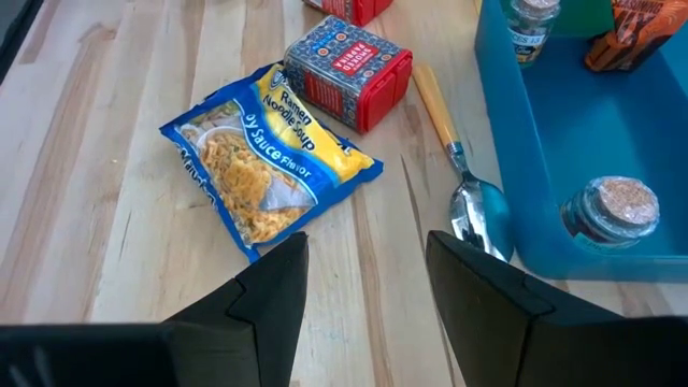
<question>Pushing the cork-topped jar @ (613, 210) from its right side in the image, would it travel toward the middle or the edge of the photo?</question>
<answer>The middle.</answer>
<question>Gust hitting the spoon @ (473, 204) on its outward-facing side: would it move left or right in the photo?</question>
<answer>Left.</answer>
